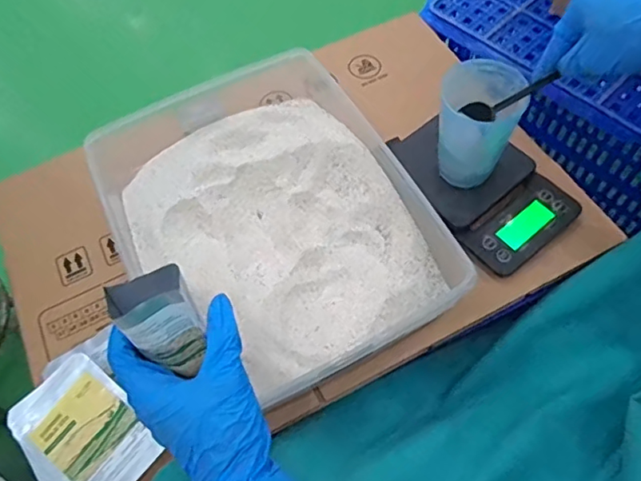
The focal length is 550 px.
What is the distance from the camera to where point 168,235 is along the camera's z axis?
0.57 meters

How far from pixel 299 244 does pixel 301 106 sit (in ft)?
0.68

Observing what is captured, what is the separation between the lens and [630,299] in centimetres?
53.2

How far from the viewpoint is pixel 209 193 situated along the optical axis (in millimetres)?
605

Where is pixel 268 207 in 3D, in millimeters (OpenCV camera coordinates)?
(-59, -37, 619)

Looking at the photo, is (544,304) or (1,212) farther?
(1,212)

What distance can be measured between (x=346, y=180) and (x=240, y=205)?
12.2cm

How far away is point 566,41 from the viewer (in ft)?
1.42

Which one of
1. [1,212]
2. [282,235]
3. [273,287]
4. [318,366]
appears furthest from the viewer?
[1,212]

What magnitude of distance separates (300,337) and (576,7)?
35.1 centimetres

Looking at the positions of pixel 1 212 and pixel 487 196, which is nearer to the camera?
pixel 487 196

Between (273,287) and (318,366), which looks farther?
(273,287)

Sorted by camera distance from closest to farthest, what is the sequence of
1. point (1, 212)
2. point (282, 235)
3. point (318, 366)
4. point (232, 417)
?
point (232, 417) → point (318, 366) → point (282, 235) → point (1, 212)

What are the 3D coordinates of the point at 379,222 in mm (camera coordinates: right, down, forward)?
(62, -19, 581)

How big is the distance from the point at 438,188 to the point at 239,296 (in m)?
0.25

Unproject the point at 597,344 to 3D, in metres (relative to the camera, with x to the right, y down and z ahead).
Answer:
(0.268, 0.101, 0.529)

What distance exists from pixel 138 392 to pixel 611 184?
672mm

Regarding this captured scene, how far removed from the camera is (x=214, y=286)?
1.742 ft

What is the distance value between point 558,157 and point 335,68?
35.0 centimetres

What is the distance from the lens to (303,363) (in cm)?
48.9

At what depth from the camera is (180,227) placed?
58.2 centimetres

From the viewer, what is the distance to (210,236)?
0.59m

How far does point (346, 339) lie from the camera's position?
19.76 inches
